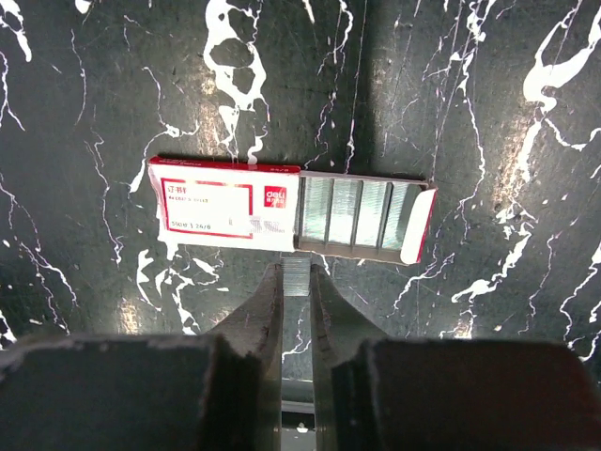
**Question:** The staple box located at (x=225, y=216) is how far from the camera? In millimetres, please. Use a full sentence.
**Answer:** The staple box located at (x=225, y=216) appears at a camera distance of 170 millimetres.

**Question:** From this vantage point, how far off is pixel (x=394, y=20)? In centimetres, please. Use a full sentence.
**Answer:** In camera coordinates, pixel (x=394, y=20) has a depth of 14.1 centimetres.

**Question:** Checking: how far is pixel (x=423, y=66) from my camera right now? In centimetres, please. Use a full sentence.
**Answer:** Pixel (x=423, y=66) lies at roughly 14.7 centimetres from the camera.

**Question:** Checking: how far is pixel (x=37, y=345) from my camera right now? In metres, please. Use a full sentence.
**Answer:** Relative to the camera, pixel (x=37, y=345) sits at a depth of 0.034 metres.

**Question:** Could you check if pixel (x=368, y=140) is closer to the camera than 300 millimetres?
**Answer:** Yes.

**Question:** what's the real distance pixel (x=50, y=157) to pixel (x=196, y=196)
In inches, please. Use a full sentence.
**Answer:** Going straight from pixel (x=50, y=157) to pixel (x=196, y=196) covers 3.0 inches.

